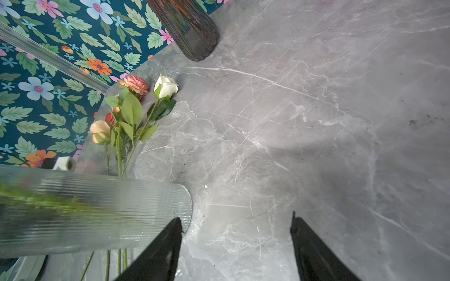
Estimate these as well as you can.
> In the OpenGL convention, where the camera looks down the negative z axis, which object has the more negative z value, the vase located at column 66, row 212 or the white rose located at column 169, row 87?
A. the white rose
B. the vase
A
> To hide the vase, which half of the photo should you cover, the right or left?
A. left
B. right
A
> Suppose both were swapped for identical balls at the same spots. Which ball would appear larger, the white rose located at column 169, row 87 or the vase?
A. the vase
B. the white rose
A
